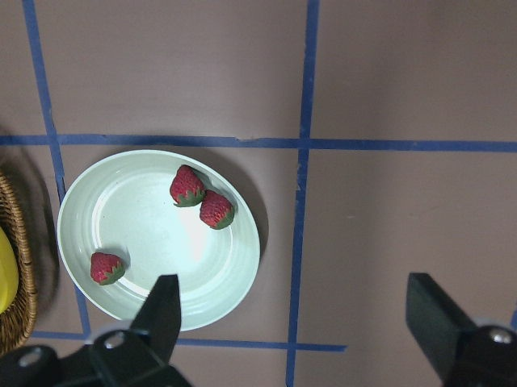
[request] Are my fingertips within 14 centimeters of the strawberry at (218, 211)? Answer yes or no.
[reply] No
